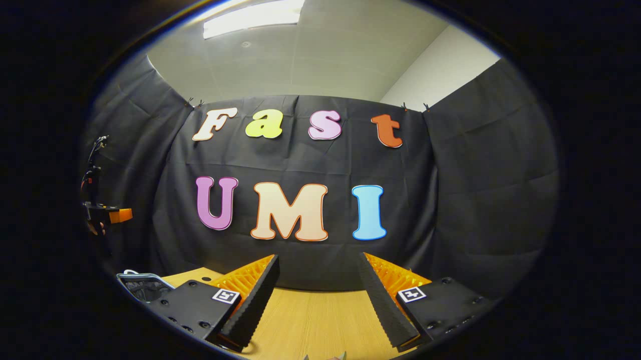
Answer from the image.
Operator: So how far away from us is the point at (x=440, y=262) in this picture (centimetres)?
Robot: 67.4 centimetres.
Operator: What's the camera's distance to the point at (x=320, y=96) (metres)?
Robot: 0.993 metres.
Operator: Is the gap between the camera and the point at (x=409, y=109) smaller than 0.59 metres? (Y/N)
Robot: N.
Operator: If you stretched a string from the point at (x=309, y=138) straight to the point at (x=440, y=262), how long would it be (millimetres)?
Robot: 1203 millimetres.
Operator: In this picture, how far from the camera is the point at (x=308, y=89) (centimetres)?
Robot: 211.1 centimetres.
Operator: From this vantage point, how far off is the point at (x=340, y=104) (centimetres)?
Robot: 97.7 centimetres.
